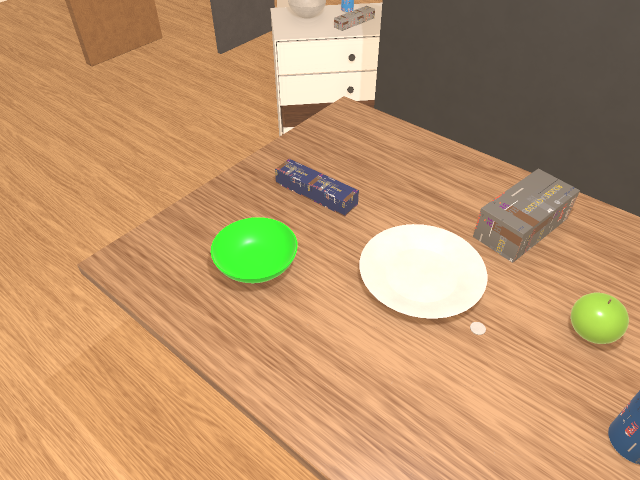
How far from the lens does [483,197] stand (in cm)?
108.9

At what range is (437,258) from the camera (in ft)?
3.144

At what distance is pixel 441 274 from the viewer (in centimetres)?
93.0

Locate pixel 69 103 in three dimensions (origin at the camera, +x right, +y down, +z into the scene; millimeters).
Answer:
(-1458, -795, 2998)

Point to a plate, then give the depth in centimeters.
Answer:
(423, 271), 93.5 centimeters

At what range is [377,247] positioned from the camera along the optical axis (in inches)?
37.90

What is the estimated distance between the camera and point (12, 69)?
129.98 inches

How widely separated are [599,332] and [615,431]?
0.150m

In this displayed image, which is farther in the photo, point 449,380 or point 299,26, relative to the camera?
point 299,26

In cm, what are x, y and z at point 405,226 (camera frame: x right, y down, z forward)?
(16.5, -2.6, 99.4)

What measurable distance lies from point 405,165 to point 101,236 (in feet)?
5.067

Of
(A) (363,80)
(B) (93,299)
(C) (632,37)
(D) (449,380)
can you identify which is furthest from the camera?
(A) (363,80)

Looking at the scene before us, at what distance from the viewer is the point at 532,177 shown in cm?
101.5

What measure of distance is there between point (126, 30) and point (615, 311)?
3.465m

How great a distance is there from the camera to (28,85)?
10.341ft

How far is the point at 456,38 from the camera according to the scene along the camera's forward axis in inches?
50.16

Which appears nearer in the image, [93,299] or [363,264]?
[363,264]

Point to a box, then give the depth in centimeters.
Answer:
(317,187), 105.3 centimeters

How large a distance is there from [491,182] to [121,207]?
176.6cm
